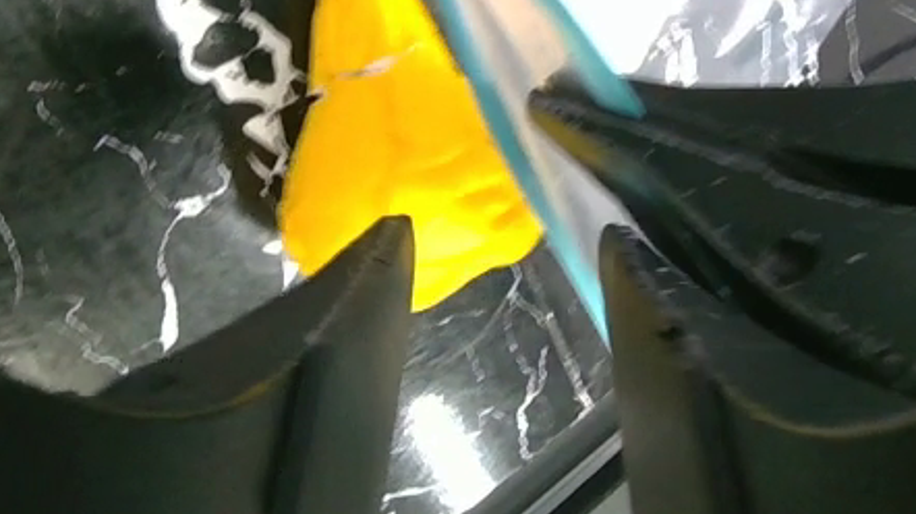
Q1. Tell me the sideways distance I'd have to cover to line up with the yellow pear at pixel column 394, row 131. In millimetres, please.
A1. left: 26 mm

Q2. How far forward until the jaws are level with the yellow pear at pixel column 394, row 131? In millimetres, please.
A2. 36 mm

